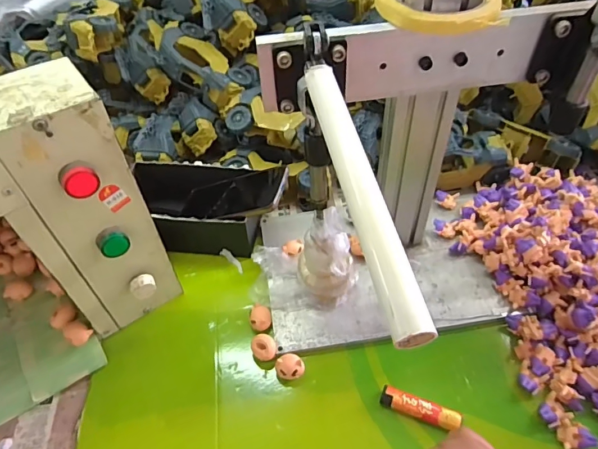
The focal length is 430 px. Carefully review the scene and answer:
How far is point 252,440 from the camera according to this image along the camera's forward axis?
42.8 centimetres

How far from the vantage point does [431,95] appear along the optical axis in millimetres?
398

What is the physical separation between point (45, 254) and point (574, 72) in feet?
1.568

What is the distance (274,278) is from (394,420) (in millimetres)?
206

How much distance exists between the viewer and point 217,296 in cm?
54.0

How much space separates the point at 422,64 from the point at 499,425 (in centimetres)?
35.1

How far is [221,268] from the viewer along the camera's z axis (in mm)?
564

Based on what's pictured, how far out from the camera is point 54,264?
0.403 metres

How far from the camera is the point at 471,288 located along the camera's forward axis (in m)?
0.520

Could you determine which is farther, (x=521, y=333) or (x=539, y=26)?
(x=521, y=333)

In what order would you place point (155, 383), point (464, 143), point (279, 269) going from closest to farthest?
point (155, 383) < point (279, 269) < point (464, 143)

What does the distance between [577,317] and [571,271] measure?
5.2 centimetres

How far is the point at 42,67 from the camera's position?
36.4cm

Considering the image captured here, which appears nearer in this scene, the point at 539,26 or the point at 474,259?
the point at 539,26

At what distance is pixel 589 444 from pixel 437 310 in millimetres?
181

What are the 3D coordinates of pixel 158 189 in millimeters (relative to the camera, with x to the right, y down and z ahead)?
(-199, -50, 614)

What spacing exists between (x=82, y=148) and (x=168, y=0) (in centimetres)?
48.9

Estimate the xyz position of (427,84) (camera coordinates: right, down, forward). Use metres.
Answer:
(0.112, -0.122, 0.380)

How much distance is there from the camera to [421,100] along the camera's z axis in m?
0.400

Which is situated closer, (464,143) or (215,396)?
(215,396)

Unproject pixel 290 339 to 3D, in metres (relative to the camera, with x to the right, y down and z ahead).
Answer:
(-0.009, 0.130, 0.490)

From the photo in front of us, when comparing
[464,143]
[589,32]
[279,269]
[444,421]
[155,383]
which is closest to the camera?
[589,32]

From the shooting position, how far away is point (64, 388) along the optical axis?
1.529 ft
